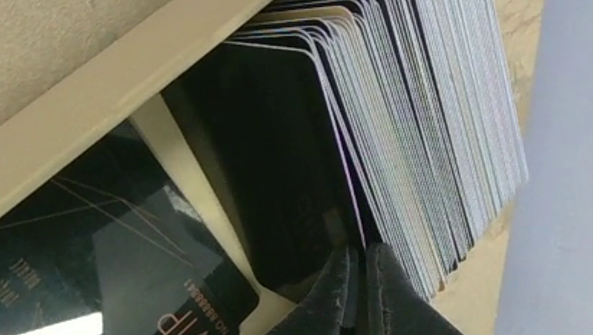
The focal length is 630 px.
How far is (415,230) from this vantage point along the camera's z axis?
0.16 m

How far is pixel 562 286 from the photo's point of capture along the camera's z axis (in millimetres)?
312

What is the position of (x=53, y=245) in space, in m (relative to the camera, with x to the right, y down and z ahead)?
(-0.058, 0.019, 0.158)

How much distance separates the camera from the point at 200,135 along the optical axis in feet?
0.55

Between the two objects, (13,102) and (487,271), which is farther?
(487,271)

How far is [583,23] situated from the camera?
0.969 ft

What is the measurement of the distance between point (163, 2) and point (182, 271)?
0.07m

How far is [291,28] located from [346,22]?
12 mm

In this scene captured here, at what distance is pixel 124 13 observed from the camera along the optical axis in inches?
6.43

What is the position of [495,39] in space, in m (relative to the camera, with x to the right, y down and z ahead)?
(0.055, -0.035, 0.169)

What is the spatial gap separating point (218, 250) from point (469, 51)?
0.09 meters

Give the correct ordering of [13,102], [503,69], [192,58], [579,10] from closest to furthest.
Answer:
[192,58], [13,102], [503,69], [579,10]

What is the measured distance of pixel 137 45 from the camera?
150 millimetres

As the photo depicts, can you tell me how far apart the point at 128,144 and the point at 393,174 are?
0.07 m

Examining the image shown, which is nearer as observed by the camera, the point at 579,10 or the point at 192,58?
the point at 192,58

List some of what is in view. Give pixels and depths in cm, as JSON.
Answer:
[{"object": "tan tray", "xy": [35, 143], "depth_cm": 13.0}, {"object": "dark VIP card", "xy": [78, 268], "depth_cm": 16.3}]

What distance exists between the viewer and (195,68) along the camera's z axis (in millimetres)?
153

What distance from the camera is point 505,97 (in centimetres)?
17.8
